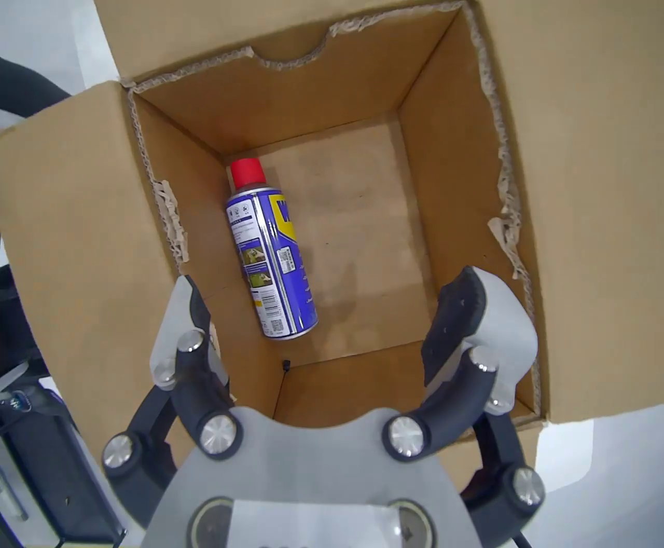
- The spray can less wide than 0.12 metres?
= Yes
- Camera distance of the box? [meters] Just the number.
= 0.203
